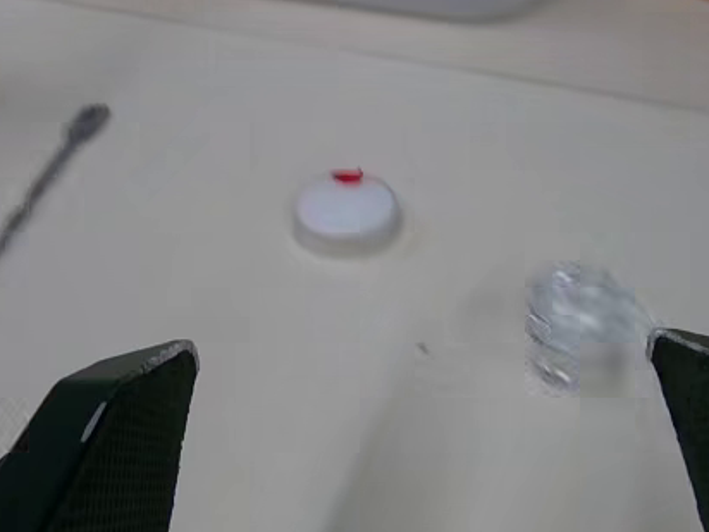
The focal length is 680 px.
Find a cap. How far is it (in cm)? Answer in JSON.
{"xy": [346, 210], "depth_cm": 24.7}
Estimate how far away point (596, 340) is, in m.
0.191
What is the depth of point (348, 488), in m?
0.179
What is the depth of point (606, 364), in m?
0.195
